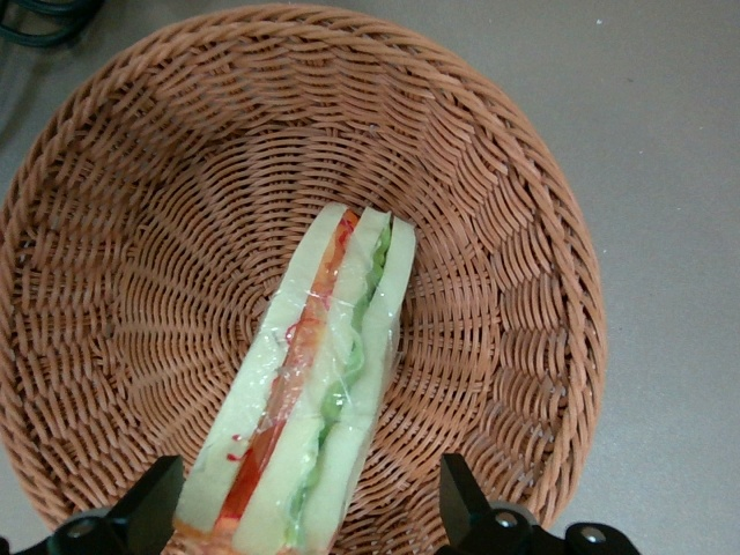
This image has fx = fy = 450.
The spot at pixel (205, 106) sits 22.4 centimeters from the camera.
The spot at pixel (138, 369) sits 25.3 centimeters from the camera.
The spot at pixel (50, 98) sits 27.7 centimeters from the camera.
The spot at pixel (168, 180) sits 24.9 centimeters from the camera.
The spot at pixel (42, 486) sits 22.0 centimeters from the camera.
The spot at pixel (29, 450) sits 22.1 centimeters from the camera.
